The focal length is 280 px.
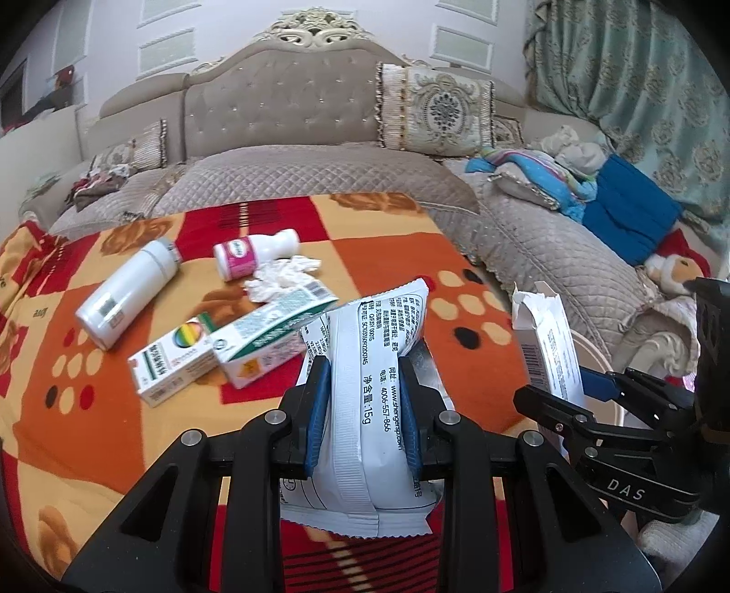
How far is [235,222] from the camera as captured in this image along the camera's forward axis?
0.448 metres

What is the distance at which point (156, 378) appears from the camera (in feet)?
0.644

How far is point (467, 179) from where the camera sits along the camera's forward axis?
1.233m

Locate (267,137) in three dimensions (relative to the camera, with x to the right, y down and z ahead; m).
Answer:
(-0.498, -0.857, 1.261)

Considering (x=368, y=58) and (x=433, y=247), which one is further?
(x=368, y=58)

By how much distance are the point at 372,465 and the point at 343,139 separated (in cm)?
156.0

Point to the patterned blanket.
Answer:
(91, 433)

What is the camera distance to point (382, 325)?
123mm

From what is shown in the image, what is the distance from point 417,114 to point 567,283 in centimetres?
107.9

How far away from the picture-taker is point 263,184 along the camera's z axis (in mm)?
948

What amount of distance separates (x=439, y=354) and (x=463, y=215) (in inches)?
40.27

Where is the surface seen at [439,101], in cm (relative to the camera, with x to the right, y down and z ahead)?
(40.9, -102.4, 116.6)

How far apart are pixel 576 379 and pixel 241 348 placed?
0.249m

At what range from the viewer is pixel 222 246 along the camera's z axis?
30.8 centimetres

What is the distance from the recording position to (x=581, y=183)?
2.991 feet

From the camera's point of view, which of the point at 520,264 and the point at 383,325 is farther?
the point at 520,264

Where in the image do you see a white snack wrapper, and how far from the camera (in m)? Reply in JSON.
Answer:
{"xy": [369, 365], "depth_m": 0.110}

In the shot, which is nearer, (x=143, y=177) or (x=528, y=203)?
(x=528, y=203)

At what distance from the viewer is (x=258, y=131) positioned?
48.44 inches
